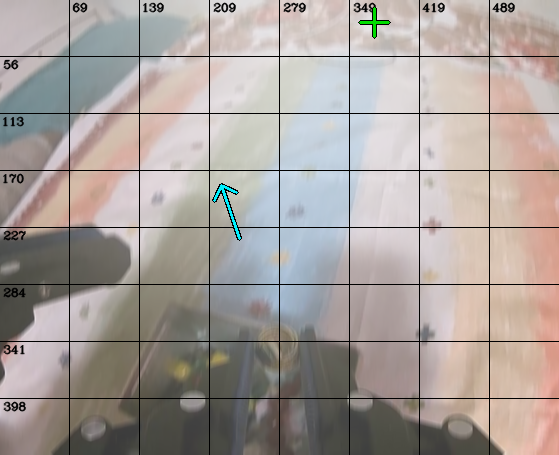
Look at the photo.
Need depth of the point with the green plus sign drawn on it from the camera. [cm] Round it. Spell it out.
sixty-nine centimetres

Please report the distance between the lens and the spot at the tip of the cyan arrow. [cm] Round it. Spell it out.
forty centimetres

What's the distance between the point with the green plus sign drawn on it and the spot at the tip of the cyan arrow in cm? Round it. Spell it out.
sixty-four centimetres

